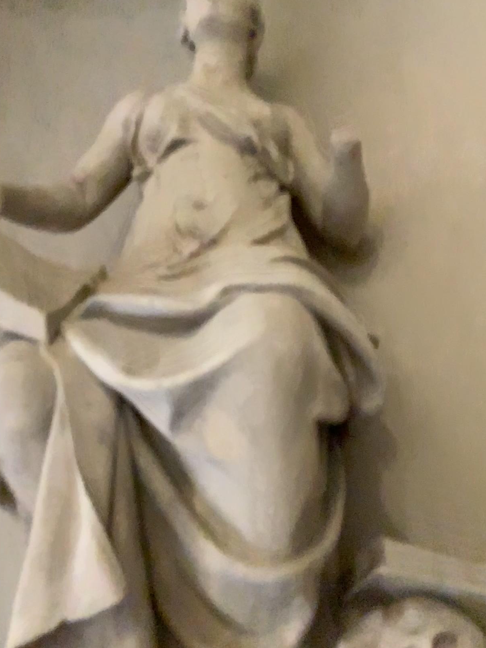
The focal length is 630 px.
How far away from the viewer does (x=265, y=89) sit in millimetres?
3266

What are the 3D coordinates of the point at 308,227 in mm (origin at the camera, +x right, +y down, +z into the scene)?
(280, -415, 2726)

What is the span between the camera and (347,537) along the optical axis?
7.09ft

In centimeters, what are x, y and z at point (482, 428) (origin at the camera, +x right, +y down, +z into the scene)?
(85, 37, 225)

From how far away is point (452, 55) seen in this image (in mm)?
2803

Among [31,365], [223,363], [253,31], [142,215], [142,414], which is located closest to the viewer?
[223,363]

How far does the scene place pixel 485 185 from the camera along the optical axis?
2518 millimetres

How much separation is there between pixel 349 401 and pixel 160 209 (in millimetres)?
1040

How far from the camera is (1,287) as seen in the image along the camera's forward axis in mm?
1635

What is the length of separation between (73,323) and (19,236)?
1.33 m

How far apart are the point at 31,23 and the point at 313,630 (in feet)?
10.4

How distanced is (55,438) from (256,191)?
1.21 meters

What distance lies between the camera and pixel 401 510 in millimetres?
2328

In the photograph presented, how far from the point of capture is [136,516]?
60.0 inches

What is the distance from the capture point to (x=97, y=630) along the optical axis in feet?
4.56

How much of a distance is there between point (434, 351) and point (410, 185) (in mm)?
755

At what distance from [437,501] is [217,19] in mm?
2103

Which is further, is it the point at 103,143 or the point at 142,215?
the point at 103,143

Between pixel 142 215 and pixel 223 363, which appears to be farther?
pixel 142 215

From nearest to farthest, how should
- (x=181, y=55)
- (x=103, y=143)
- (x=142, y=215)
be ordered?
(x=142, y=215) < (x=103, y=143) < (x=181, y=55)

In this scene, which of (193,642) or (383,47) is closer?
(193,642)

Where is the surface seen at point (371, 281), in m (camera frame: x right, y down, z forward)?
(0.54, -0.18, 2.68)

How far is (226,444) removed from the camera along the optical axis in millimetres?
1377
